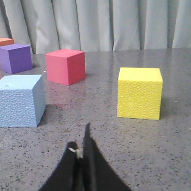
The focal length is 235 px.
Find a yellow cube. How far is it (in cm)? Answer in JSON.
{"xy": [139, 93], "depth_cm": 33.0}
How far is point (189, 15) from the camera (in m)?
0.71
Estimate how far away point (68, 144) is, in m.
0.11
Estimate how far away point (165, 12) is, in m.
0.71
